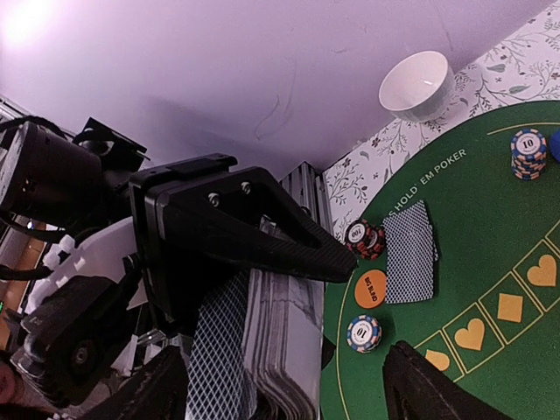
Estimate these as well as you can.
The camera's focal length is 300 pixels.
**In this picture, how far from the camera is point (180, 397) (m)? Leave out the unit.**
0.076

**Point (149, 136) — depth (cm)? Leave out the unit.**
56.7

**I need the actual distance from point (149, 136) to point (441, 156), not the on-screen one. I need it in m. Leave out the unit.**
0.537

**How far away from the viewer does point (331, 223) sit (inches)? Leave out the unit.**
18.2

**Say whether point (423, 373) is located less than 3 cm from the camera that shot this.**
No.

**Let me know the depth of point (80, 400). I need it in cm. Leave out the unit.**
8.0

